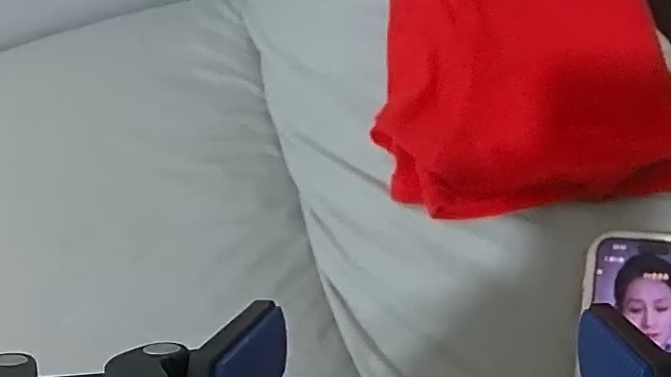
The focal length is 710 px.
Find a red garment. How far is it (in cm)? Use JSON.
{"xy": [530, 87], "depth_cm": 47.1}
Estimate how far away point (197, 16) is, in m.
0.622
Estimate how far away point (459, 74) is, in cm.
47.6
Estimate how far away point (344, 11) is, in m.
0.558
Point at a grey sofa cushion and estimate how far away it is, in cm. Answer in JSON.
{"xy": [73, 198], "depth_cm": 49.1}
